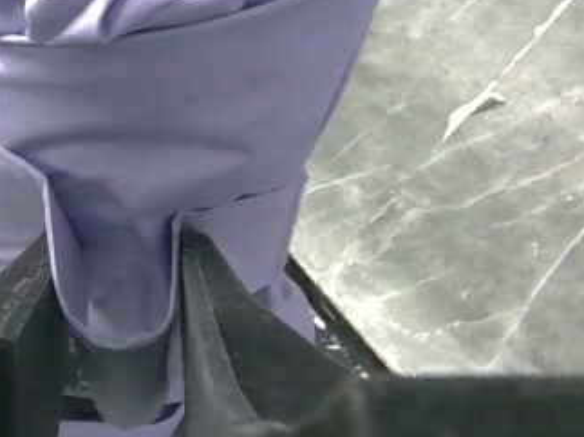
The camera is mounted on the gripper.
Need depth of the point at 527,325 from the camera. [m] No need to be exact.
Roughly 0.38 meters from the viewpoint.
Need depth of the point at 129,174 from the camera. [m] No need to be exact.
Roughly 0.12 meters from the viewpoint.
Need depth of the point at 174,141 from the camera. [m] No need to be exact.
Roughly 0.12 meters from the viewpoint.
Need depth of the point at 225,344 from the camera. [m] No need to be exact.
Roughly 0.09 meters from the viewpoint.
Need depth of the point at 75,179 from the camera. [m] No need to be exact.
Roughly 0.12 meters from the viewpoint.
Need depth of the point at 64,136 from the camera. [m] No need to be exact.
Roughly 0.12 meters from the viewpoint.
